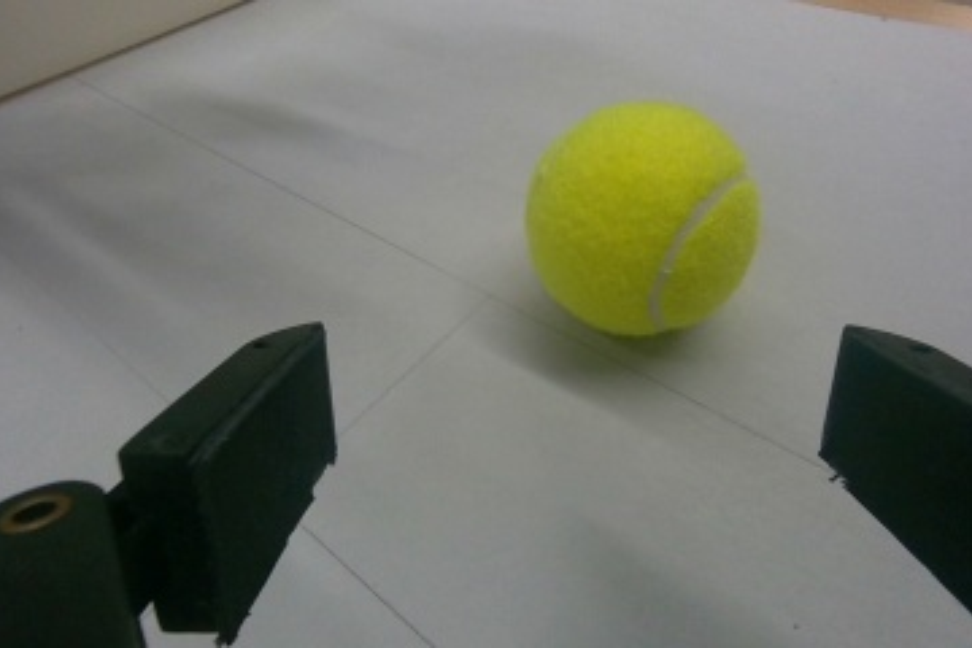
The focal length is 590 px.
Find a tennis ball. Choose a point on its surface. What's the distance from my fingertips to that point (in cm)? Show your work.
Where the fingertips would meet: at (569, 357), depth ≈ 11.2 cm
Tennis ball: at (643, 195), depth ≈ 14.2 cm
Forward = object depth − fingertip depth = 14.2 − 11.2 = 3.0 cm
Right of the fingertips ≈ 2.0 cm
Down from the fingertips ≈ -3.7 cm
Straight-line distance = √(forward² + right² + down²) = √(3.0² + 2.0² + (-3.7)²) = 5.2 cm
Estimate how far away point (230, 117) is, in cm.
29.7
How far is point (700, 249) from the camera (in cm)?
14.5
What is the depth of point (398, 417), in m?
0.17
